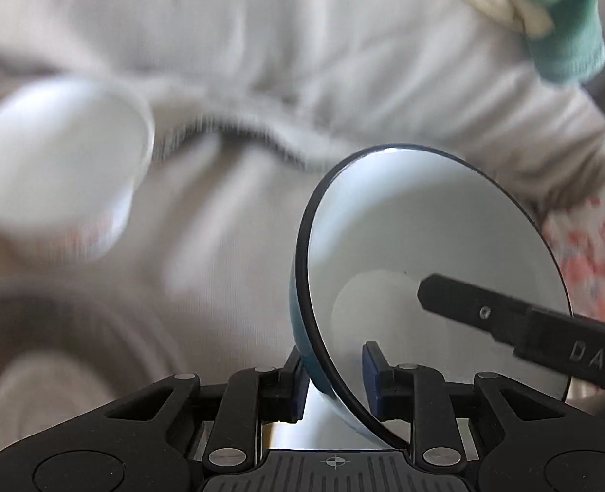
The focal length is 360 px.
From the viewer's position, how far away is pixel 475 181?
163 mm

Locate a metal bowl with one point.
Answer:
(7, 366)

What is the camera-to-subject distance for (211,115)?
1.071ft

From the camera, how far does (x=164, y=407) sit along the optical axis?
0.245 ft

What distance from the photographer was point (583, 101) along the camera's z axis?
1.720 ft

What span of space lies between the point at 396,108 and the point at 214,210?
311 millimetres

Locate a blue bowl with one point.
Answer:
(430, 254)

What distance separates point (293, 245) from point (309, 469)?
27.5 cm

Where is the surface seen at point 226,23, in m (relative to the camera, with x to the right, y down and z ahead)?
(-0.086, -0.237, 0.332)

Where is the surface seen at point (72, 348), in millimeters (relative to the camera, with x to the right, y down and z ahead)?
(-146, 61, 189)

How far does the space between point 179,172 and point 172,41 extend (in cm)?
15.5

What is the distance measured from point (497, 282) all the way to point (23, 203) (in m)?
0.351

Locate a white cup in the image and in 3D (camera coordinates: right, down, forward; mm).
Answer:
(58, 168), at (-219, -71, 268)

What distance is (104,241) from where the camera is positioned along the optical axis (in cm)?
23.3

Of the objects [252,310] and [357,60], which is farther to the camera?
[357,60]

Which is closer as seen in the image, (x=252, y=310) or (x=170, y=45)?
(x=252, y=310)

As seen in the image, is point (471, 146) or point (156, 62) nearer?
point (156, 62)

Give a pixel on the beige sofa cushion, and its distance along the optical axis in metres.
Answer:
[236,244], 0.303 metres

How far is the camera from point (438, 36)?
391 mm

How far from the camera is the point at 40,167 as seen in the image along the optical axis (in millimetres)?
261

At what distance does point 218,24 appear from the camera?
0.331m
